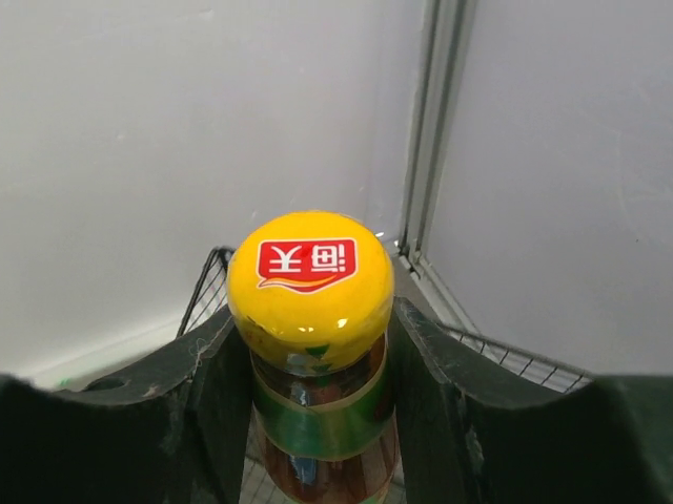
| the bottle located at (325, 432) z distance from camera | 106 millimeters |
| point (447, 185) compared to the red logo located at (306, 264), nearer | the red logo located at (306, 264) |
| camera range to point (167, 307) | 531 millimeters |
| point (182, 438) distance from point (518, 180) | 394 millimeters |
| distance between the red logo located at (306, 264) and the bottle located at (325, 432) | 44 millimeters |
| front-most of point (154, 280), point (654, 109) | point (654, 109) |
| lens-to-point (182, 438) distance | 73 millimeters |
